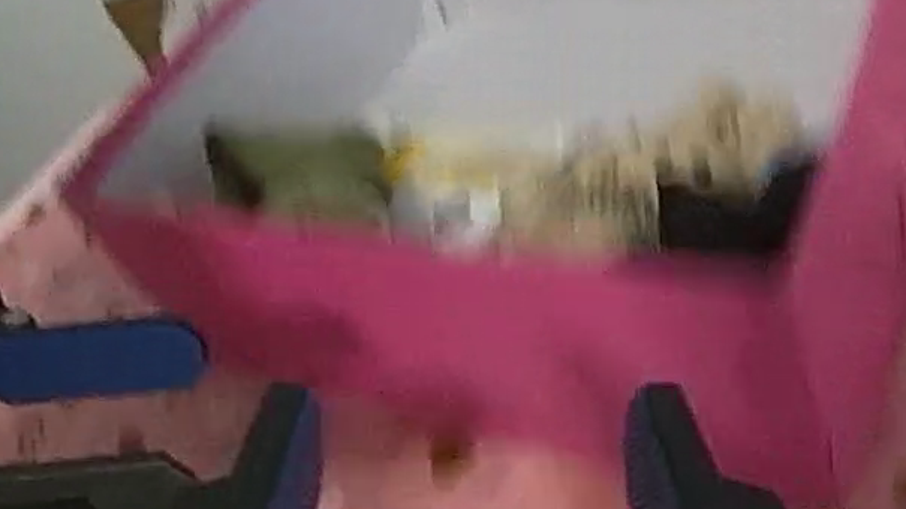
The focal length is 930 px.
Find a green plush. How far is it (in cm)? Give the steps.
Location: (298, 168)
Edge pixels: (207, 160), (398, 178)
Size in the image = √((398 - 207)² + (178 - 160)²) = 192 px
Actual size ≈ 7.6 cm
Distance = focal length × actual size / size in the image = 930 × 7.6 / 192 = 36.8 cm
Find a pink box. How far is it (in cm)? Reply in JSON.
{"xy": [508, 318], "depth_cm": 21.7}
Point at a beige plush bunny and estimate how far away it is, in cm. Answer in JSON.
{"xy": [658, 153], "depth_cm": 30.0}
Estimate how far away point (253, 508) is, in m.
0.090
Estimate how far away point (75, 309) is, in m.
0.442
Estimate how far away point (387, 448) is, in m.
0.302
